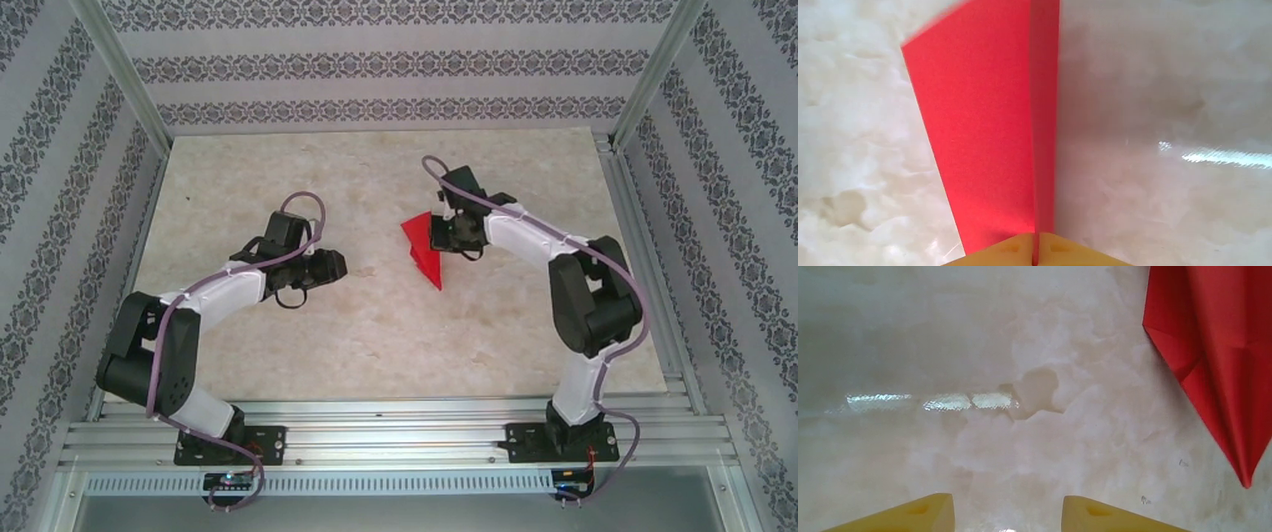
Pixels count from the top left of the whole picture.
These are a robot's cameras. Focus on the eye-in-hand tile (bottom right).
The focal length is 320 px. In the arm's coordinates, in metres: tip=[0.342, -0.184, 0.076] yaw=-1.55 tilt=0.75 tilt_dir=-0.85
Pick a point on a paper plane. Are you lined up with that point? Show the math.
Paper plane: pixel (1215, 333)
Spot straight below the gripper: (926, 466)
Offset right in the picture ~ 0.190 m
Offset up in the picture ~ 0.076 m
Picture right, in the arm's axes = (cos(yaw), sin(yaw)) = (cos(-1.55), sin(-1.55)) = (0.021, -1.000)
Picture up, in the arm's axes = (-sin(yaw), cos(yaw)) = (1.000, 0.021)
Move = offset right * picture right + offset up * picture up = 0.190 * (0.021, -1.000) + 0.076 * (1.000, 0.021) = (0.080, -0.188) m
Target = tip + move = (0.342, -0.184) + (0.080, -0.188) = (0.422, -0.372) m
Length of the move = sqrt(0.080**2 + (-0.188)**2) = 0.204 m
Lined up (within 0.02 m)? 0.204 >= 0.02, so no
